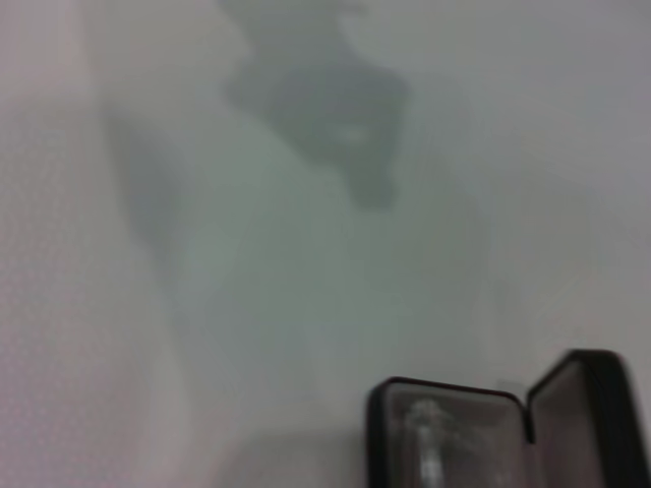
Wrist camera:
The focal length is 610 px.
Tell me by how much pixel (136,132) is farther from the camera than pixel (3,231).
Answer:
About 37 mm
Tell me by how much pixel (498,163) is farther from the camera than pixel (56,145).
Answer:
About 112 mm
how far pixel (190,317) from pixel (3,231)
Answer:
About 70 mm
